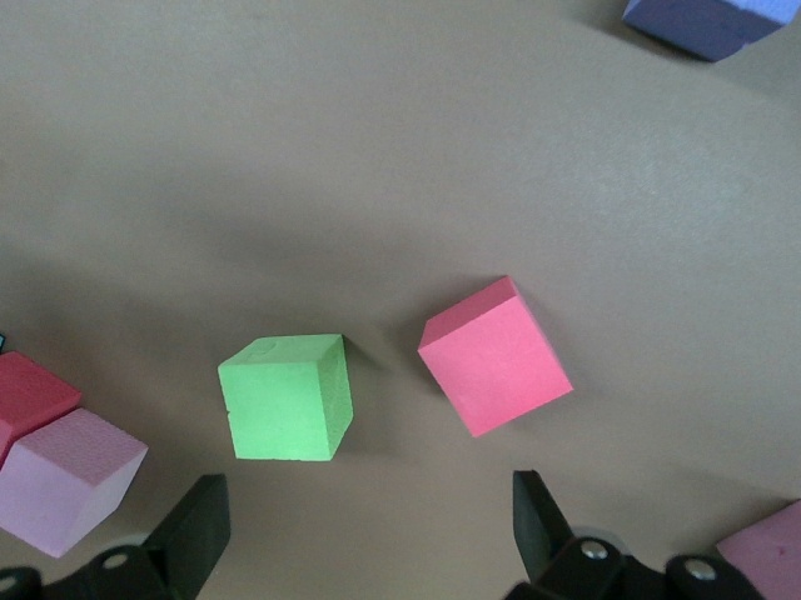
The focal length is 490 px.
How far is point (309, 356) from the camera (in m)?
0.28
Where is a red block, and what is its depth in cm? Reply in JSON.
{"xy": [34, 396], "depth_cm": 33.2}
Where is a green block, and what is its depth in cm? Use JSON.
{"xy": [284, 386], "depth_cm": 27.0}
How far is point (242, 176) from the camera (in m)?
0.31
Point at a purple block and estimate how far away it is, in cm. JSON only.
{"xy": [710, 28], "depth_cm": 23.0}
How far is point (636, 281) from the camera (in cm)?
29.2
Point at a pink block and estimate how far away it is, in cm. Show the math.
Location: (484, 349)
Opposite edges: (442, 388), (541, 331)
Size in the image = √((541 - 442)² + (388 - 331)²) = 114 px
Actual size ≈ 6.0 cm
Depth = focal length · actual size / size in the image = 490 · 6.0 / 114 = 25.8 cm
